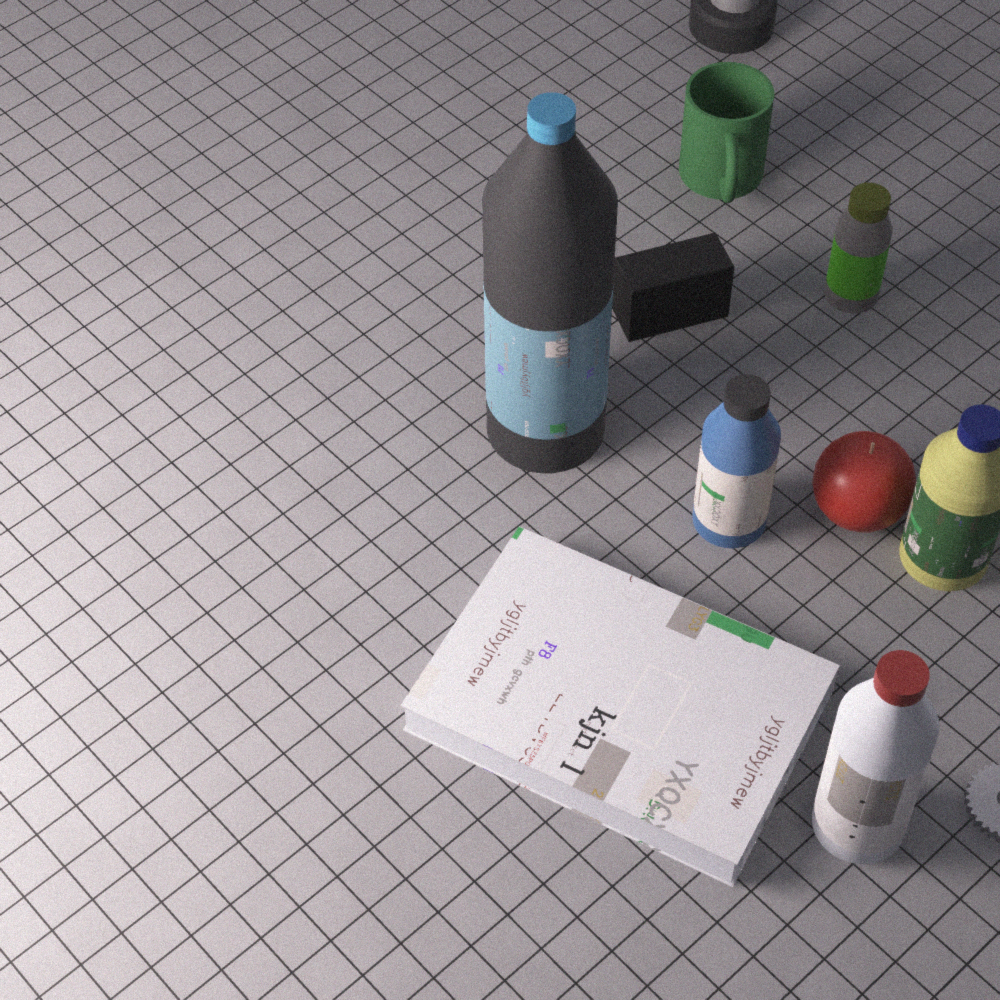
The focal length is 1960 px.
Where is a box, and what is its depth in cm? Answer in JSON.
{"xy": [672, 287], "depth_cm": 146.8}
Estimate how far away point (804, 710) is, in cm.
127.0
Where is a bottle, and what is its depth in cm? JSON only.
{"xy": [860, 250], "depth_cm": 146.4}
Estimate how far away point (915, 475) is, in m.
1.37
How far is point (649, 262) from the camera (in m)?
1.48
